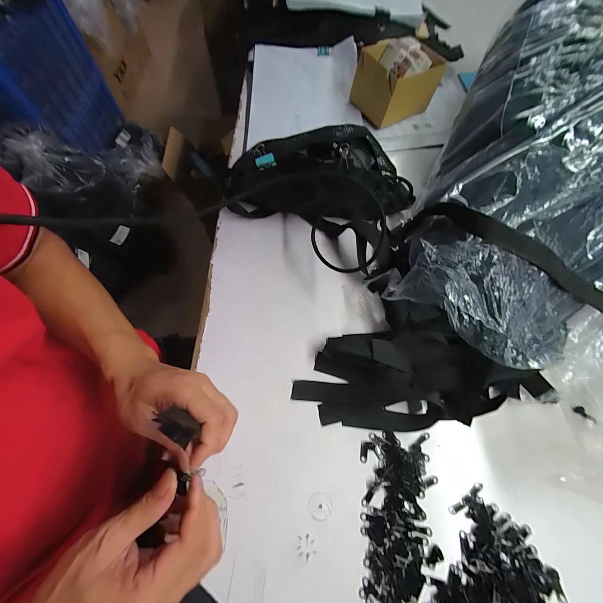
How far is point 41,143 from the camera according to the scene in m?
0.801

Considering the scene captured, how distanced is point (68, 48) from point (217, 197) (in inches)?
35.62

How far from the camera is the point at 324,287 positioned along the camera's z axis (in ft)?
1.312

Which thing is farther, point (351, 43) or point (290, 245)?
point (351, 43)

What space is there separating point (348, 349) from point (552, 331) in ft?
0.741

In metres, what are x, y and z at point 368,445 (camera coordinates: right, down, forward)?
(0.077, 0.167, 0.319)

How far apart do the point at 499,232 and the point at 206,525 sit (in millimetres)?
407

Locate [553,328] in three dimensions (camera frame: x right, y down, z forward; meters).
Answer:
(0.282, 0.030, 0.307)

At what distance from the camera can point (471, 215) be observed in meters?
0.328

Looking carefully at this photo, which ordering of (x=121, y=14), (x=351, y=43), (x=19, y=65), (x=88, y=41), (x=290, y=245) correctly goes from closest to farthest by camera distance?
(x=290, y=245) → (x=351, y=43) → (x=19, y=65) → (x=88, y=41) → (x=121, y=14)

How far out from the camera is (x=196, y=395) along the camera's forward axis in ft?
0.817

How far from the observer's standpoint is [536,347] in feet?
0.947

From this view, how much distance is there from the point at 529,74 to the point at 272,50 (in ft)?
1.669

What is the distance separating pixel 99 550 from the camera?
0.198m

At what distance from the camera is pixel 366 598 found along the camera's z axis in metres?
0.268

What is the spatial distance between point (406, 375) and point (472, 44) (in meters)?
0.853

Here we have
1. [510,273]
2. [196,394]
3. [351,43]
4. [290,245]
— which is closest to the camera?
[196,394]

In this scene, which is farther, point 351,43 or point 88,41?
point 88,41

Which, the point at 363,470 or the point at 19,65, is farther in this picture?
the point at 19,65

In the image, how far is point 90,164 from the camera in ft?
2.945

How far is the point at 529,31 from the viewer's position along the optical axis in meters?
0.408

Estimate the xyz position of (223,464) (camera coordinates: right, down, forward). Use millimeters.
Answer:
(-86, 181, 306)

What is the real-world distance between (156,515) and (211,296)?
0.243 meters
